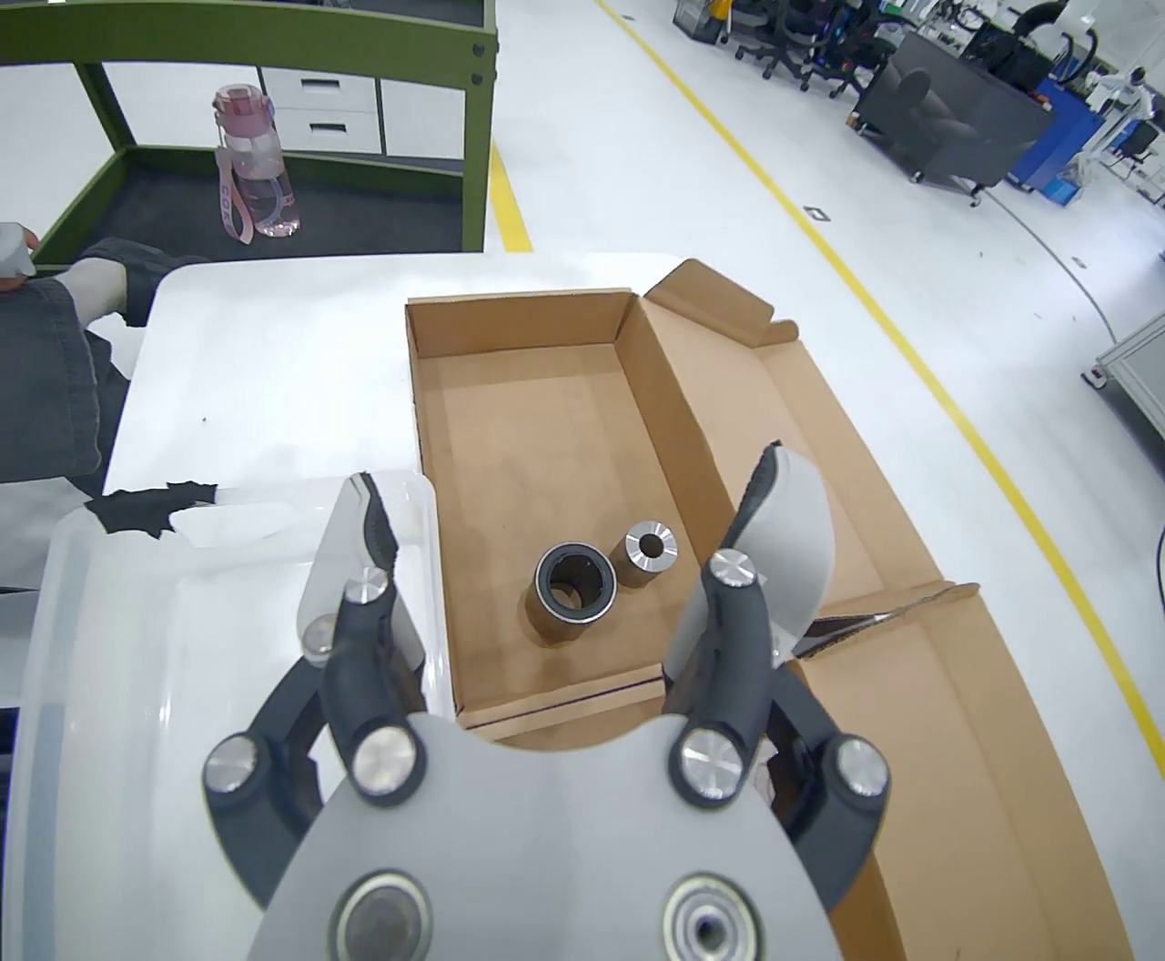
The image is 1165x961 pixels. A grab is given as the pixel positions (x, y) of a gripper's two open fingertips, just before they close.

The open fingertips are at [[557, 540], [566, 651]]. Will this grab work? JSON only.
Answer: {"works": true}

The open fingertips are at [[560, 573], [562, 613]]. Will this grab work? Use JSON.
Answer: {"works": false, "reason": "too_narrow"}

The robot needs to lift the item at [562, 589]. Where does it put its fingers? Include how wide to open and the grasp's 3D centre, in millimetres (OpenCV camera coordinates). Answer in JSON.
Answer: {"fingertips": [[527, 554], [607, 631]], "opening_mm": 73, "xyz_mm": [-1, 87, 289]}

